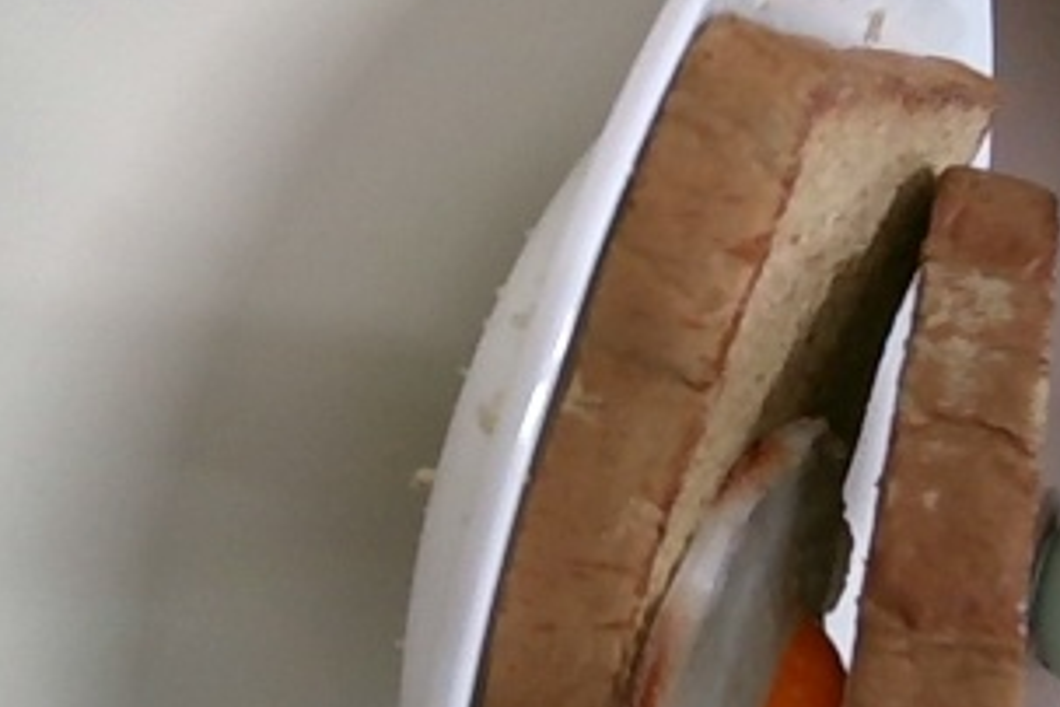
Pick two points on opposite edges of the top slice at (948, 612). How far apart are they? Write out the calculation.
Actual size ≈ 2.1 cm
Endpoints: (861, 601), (1027, 622)
Apparent size = √((1027 − 861)² + (622 − 601)²) = 167 px
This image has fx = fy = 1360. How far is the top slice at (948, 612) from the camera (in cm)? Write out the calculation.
Distance from the camera = focal length × actual size / apparent size = 1360 × 2.1 / 167 = 17.1 cm
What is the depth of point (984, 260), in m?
0.201
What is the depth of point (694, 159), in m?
0.159
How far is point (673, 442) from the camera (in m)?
0.154
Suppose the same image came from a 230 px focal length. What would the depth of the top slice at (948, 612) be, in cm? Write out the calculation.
Distance from the camera = focal length × actual size / apparent size = 230 × 2.1 / 167 = 2.9 cm
